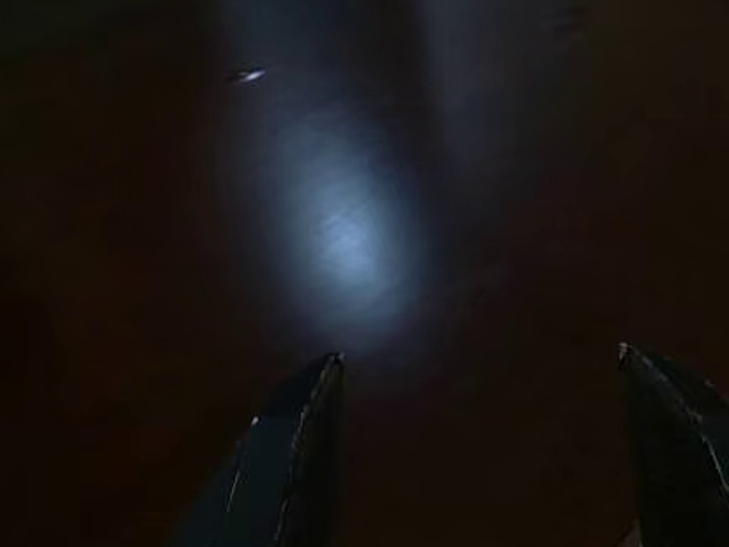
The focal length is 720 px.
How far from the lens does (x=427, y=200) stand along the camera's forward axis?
1.085 ft

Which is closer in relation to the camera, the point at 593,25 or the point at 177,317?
the point at 177,317

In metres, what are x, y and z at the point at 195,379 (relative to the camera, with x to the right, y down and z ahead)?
(-0.062, 0.039, 0.273)

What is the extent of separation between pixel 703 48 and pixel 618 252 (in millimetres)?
183

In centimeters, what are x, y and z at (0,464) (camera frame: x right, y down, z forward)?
(-12.8, 6.8, 26.4)

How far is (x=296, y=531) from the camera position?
0.08 meters

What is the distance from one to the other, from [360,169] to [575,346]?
0.538 feet

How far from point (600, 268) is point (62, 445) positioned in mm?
207

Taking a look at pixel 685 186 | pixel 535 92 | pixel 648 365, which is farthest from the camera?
pixel 535 92

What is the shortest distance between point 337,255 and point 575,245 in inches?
3.96

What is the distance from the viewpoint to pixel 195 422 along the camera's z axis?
0.843 feet

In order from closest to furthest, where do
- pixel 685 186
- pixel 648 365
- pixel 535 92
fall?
pixel 648 365 → pixel 685 186 → pixel 535 92

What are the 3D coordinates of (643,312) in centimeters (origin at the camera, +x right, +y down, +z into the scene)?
(9.8, 1.4, 24.8)

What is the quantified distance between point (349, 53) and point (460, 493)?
0.35m

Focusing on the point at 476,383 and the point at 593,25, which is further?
the point at 593,25

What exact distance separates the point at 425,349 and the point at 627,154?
145 mm

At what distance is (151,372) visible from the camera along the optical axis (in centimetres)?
28.2

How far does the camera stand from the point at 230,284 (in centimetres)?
31.4

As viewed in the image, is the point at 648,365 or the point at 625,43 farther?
the point at 625,43

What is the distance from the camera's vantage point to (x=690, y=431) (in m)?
0.08

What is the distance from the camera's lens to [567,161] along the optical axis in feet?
1.09

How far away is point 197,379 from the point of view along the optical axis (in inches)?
10.76

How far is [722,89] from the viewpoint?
349 millimetres
